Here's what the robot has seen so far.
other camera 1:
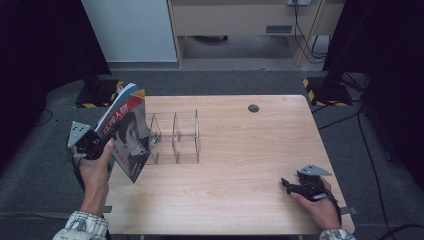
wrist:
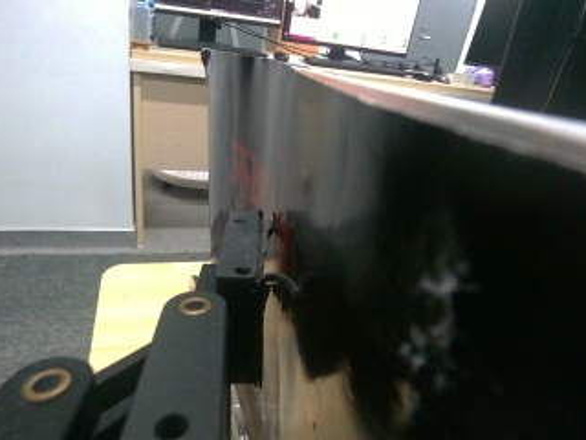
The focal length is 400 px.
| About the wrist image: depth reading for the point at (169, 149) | 1.5 metres |
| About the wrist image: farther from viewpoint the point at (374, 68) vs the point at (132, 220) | the point at (374, 68) |
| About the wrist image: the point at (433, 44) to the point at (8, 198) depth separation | 3.2 metres |
